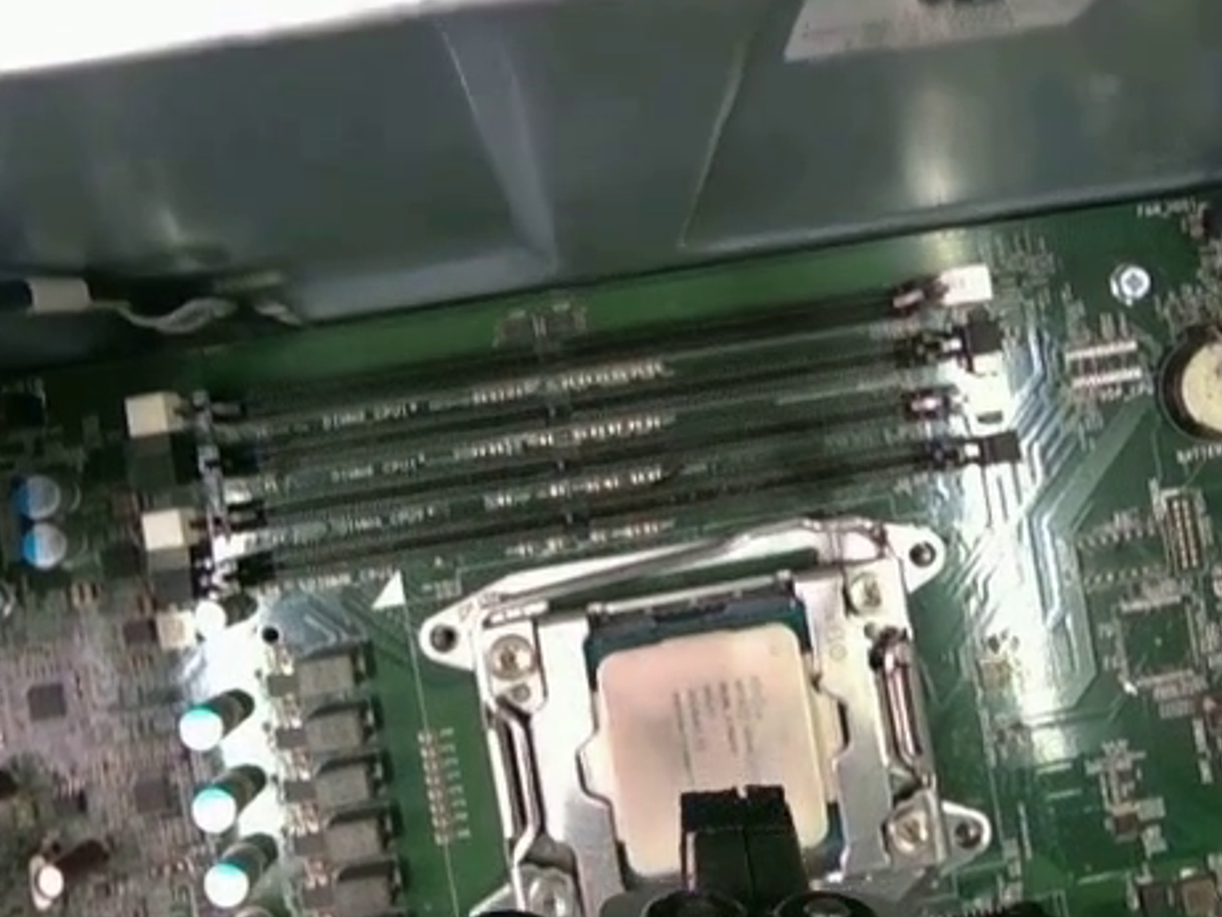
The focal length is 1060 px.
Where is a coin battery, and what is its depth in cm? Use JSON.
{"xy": [1218, 382], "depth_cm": 20.8}
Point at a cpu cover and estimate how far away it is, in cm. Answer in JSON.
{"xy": [499, 666], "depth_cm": 19.5}
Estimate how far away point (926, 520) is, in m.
0.21
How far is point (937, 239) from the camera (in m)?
0.21
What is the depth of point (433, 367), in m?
0.20
